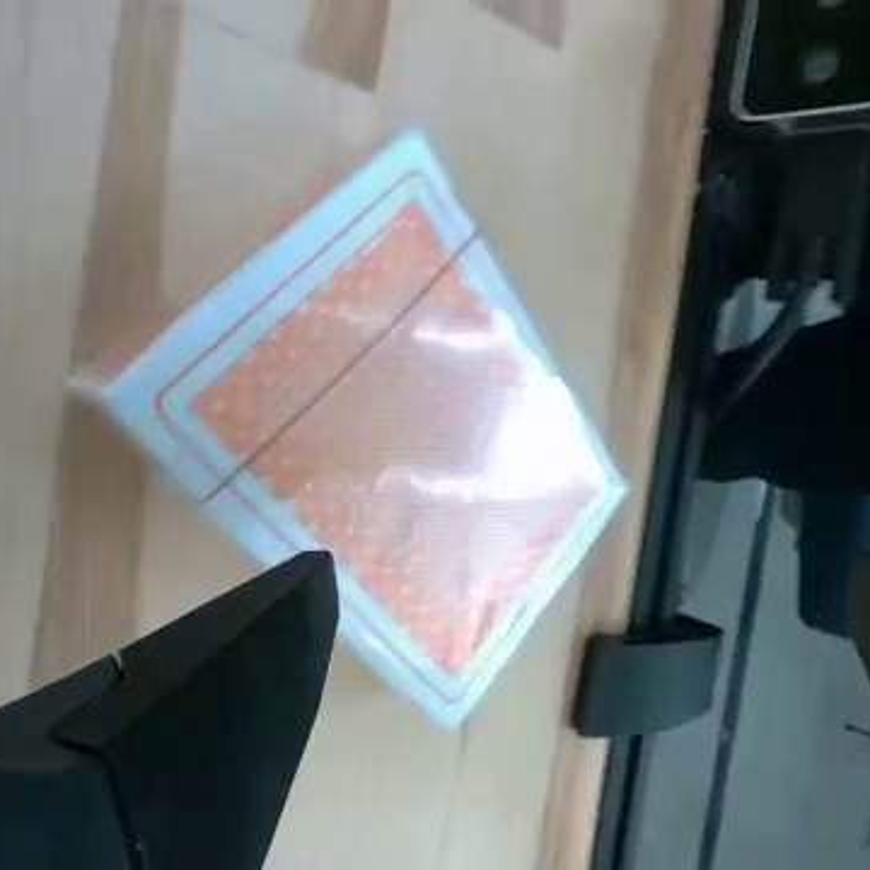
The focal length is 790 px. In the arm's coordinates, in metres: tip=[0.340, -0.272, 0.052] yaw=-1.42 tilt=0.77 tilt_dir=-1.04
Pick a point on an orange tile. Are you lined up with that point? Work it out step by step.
Orange tile: at (368, 424)
Where the gripper would land, going straight down: (416, 529)
Error right in the picture ≈ -0.009 m
Error up in the picture ≈ 0.020 m
Picture right, in the arm's axes = (cos(yaw), sin(yaw)) = (cos(-1.42), sin(-1.42)) = (0.150, -0.989)
Picture up, in the arm's axes = (-sin(yaw), cos(yaw)) = (0.989, 0.150)
Move = error right · picture right + error up · picture up = -0.009 · (0.150, -0.989) + 0.020 · (0.989, 0.150) = (0.018, 0.012) m
Target = tip + move = (0.340, -0.272) + (0.018, 0.012) = (0.358, -0.260) m
Length of the move = √(0.018² + 0.012²) = 0.022 m
Lined up (within 0.02 m)? 0.022 ≥ 0.02, so no
